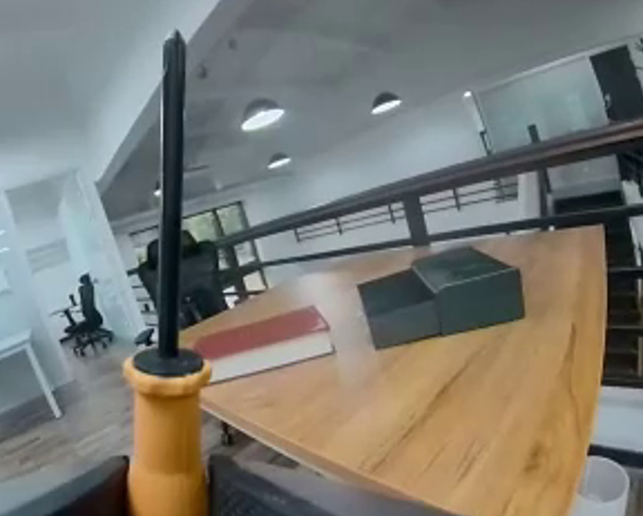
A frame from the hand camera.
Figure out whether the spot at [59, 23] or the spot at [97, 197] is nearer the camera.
the spot at [59, 23]
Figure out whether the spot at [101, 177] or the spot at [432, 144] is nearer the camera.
the spot at [101, 177]
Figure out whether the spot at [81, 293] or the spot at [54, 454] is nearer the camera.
the spot at [54, 454]
